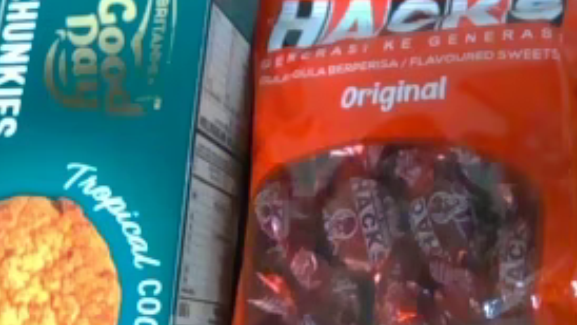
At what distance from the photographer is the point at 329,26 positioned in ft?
0.70

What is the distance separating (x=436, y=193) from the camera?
0.562ft

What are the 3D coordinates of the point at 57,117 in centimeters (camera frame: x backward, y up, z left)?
(-19.8, 1.2, 6.3)

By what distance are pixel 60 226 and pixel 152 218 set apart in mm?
26

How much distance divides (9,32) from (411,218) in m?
0.13

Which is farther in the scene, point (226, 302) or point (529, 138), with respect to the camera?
point (226, 302)

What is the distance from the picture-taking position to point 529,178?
0.16 metres

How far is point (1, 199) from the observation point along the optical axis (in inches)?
7.71

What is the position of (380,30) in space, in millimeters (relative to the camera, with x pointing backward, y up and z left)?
(-202, 38, -27)

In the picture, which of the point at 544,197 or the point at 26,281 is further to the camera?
the point at 26,281

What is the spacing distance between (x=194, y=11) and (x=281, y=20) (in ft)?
0.12

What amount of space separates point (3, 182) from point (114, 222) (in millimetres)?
37

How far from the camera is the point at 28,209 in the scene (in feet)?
0.63

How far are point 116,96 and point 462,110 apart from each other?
93 millimetres

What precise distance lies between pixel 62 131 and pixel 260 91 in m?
0.06

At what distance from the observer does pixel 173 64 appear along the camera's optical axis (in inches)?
7.55

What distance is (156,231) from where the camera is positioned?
17.9 cm

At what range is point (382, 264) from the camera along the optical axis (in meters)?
0.17

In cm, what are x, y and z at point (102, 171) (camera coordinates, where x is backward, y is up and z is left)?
(-18.8, -0.3, 4.9)

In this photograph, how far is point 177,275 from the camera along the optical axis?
17.7cm

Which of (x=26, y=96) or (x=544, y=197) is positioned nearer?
(x=544, y=197)
